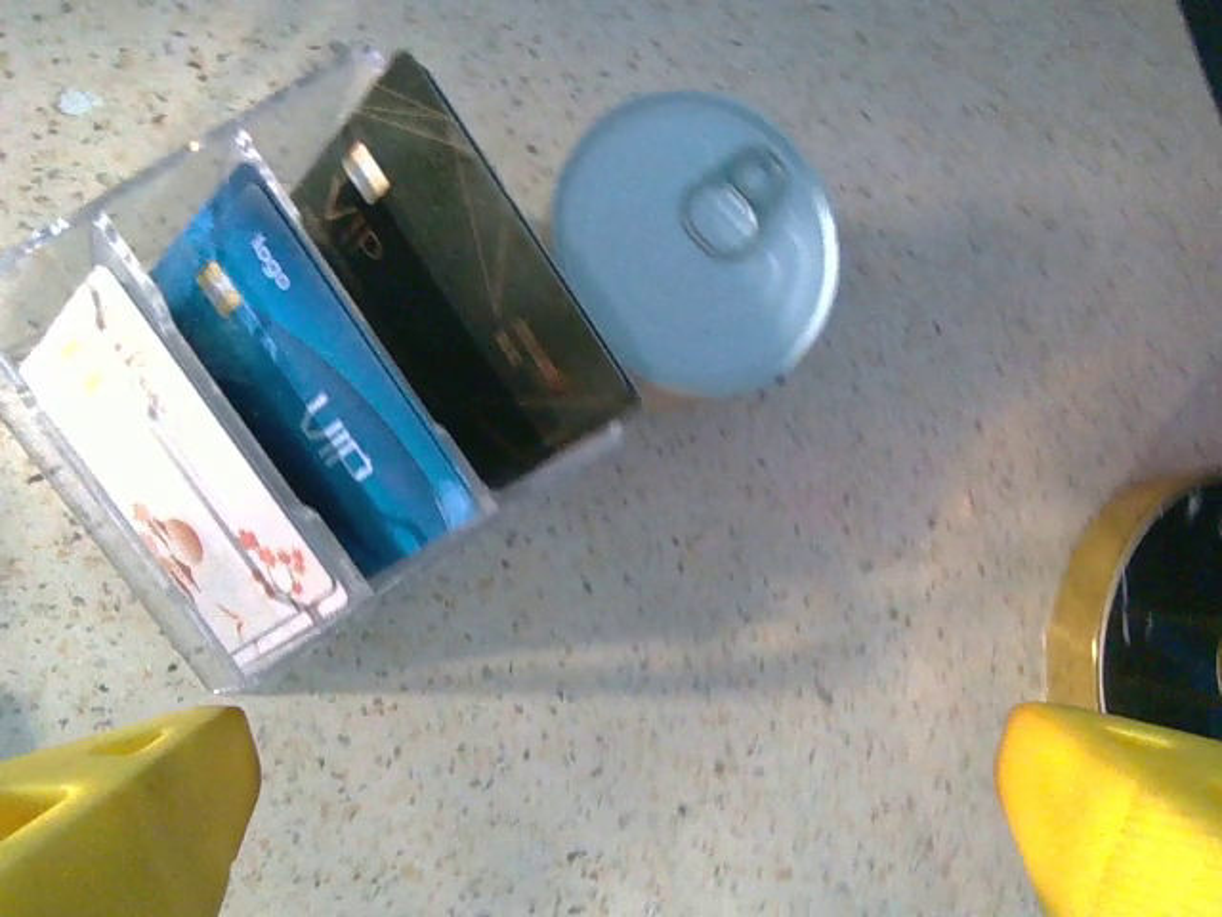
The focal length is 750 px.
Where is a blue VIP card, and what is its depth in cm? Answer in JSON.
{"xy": [346, 430], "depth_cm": 17.0}
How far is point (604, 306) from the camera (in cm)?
17.5
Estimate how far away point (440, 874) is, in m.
0.214
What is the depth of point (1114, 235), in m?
0.304
